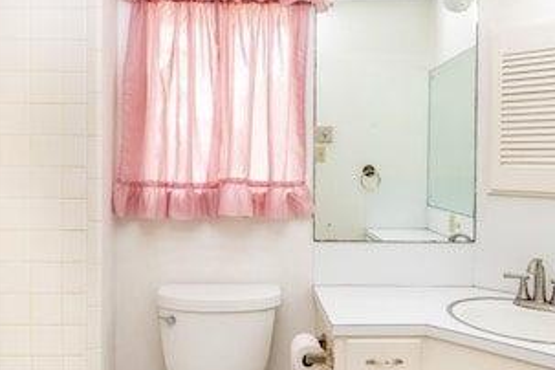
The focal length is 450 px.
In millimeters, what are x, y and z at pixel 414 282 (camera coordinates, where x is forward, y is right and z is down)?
(1870, 553, 396)

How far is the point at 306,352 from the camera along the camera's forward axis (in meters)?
1.52

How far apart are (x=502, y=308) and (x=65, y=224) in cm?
158

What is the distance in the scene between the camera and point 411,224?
1.88 m

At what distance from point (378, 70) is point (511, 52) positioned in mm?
488

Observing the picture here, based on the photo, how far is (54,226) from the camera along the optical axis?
5.11 ft

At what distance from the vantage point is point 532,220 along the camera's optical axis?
1738 mm

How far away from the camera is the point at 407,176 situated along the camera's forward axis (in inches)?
73.6

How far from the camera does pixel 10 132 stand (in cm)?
153

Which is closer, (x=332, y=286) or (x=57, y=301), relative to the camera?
(x=57, y=301)

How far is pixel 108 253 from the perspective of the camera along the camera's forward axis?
5.53 feet

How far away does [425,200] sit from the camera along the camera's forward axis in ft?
6.19

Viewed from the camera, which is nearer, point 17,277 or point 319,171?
point 17,277

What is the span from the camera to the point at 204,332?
1.64 m

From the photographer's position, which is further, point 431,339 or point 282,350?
point 282,350

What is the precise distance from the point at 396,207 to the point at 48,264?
1.34 metres

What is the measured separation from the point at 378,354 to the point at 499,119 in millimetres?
997

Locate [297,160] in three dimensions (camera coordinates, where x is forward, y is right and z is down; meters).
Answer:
(1.76, 0.07, -0.10)

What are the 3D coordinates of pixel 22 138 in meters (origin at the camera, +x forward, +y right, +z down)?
(1.53, -0.88, -0.16)

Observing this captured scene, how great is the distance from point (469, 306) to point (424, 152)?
2.01 ft

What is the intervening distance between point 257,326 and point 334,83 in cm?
100
